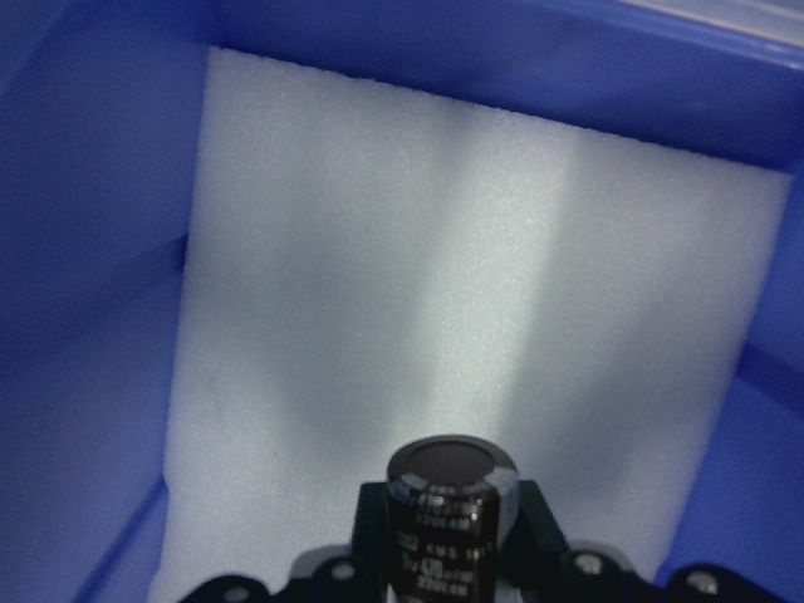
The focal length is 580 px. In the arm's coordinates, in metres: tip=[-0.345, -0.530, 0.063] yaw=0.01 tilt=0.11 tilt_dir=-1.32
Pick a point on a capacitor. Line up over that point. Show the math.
Capacitor: pixel (454, 484)
Spot straight below the gripper: (433, 425)
Offset right in the image ≈ -0.002 m
Offset up in the image ≈ 0.024 m (measured parallel to the ground, though from here the point appears below the landing spot)
Image right, in the arm's axes = (cos(yaw), sin(yaw)) = (cos(0.01), sin(0.01)) = (1.000, 0.010)
Image up, in the arm's axes = (-sin(yaw), cos(yaw)) = (-0.010, 1.000)
Move = offset right × image right + offset up × image up = -0.002 × (1.000, 0.010) + 0.024 × (-0.010, 1.000) = (-0.002, 0.024) m
Goal = tip + move = (-0.345, -0.530) + (-0.002, 0.024) = (-0.347, -0.506) m
Distance to move = √((-0.002)² + 0.024²) = 0.024 m
Lined up to begin with (within 0.02 m)? 0.024 ≥ 0.02, so no
